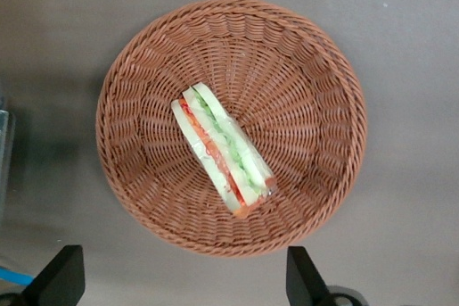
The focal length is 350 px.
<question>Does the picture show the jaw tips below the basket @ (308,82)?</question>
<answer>Yes.</answer>
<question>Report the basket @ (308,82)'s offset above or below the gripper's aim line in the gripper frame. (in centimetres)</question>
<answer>Up 7.8 cm.</answer>
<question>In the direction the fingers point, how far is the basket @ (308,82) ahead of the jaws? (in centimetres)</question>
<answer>About 24.8 cm.</answer>
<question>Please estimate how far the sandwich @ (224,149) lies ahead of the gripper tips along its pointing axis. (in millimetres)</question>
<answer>About 181 mm.</answer>
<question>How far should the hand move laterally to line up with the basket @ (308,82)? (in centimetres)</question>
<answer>Right 12.3 cm.</answer>
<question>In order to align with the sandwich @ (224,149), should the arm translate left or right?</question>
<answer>Right.</answer>
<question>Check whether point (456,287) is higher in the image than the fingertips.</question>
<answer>No.</answer>
